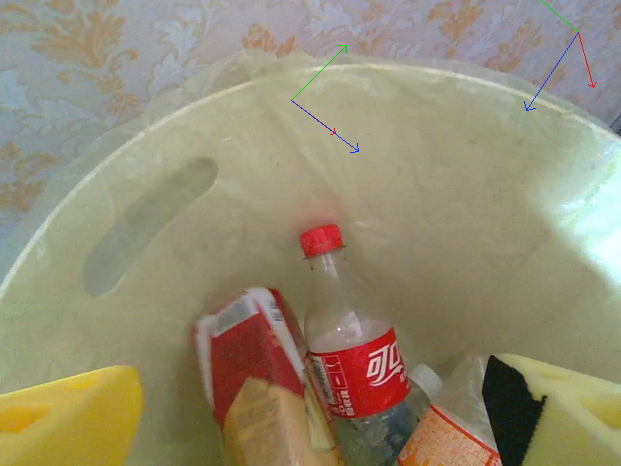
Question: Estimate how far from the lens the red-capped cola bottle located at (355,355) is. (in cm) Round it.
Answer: 25 centimetres

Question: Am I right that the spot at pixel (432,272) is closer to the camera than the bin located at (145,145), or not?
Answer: no

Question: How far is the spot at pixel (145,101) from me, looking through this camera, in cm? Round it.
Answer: 18 centimetres

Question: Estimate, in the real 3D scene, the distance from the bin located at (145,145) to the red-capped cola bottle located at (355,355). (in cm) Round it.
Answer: 17 centimetres

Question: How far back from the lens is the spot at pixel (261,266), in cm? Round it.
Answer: 28 centimetres

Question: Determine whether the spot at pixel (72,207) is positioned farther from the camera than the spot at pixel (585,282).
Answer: no

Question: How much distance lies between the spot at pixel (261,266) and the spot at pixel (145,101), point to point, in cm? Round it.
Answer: 14 centimetres

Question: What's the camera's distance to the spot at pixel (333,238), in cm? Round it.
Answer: 27 centimetres

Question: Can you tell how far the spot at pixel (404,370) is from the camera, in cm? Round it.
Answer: 26 centimetres

